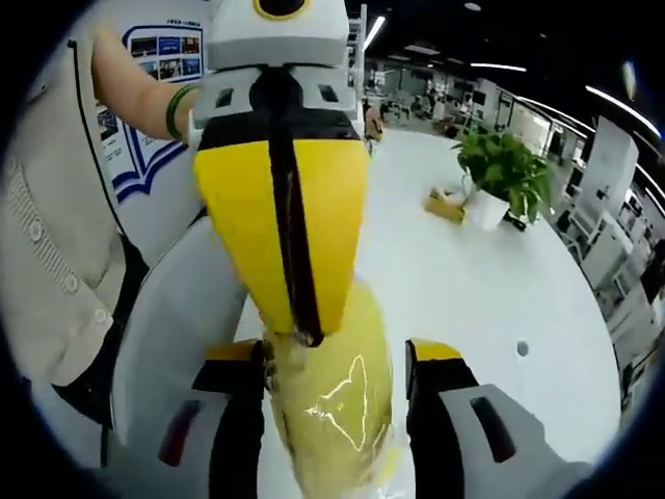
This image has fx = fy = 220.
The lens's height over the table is 37.2 cm.
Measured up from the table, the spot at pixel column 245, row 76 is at 37.9 cm.
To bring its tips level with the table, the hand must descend 24.4 cm.
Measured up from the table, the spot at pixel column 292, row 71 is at 37.8 cm.
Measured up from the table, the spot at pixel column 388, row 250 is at 0.0 cm.
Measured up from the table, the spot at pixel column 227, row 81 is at 37.8 cm.
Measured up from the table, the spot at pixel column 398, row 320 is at 0.0 cm.
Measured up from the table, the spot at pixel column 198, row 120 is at 36.3 cm.
